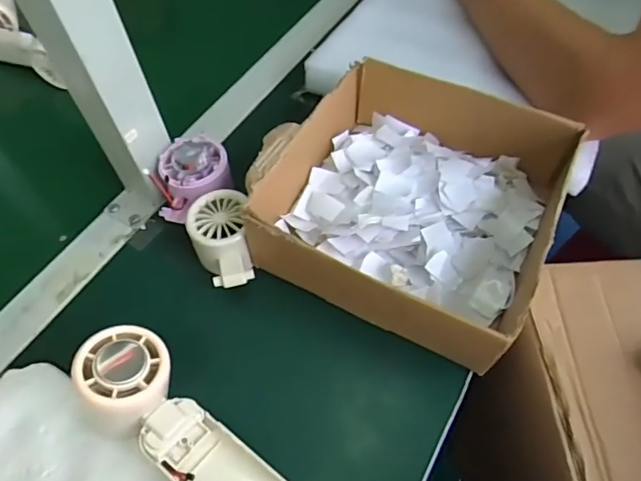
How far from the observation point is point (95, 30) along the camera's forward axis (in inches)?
12.34

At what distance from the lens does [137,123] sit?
38.2cm

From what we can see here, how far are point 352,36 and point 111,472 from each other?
45.1 cm

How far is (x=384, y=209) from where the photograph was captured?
0.392 m

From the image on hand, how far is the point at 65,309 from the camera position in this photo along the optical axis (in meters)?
0.391

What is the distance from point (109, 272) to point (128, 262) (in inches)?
0.64

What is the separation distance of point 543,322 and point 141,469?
1.005 ft

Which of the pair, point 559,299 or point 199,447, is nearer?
point 199,447

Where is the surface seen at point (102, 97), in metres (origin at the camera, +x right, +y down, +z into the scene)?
(-0.153, -0.101, 0.342)

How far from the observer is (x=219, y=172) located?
40.4cm

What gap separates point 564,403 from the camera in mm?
343

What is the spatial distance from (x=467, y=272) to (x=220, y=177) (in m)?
0.213

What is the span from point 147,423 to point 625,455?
1.045 feet

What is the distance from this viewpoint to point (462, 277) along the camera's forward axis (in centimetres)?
37.0

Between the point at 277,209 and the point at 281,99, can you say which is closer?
the point at 277,209

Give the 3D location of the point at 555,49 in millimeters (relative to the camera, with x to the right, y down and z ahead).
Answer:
(196, -159, 406)

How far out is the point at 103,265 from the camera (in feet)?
1.345

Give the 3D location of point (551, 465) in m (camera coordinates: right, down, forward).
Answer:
(0.162, 0.158, 0.341)

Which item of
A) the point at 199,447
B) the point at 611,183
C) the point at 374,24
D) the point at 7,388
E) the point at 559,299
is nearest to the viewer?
the point at 199,447

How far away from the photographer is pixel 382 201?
15.63 inches

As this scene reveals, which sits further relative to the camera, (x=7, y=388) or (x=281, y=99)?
(x=281, y=99)

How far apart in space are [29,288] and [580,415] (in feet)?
1.415

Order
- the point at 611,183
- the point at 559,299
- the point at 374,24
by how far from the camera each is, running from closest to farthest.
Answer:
the point at 559,299, the point at 374,24, the point at 611,183
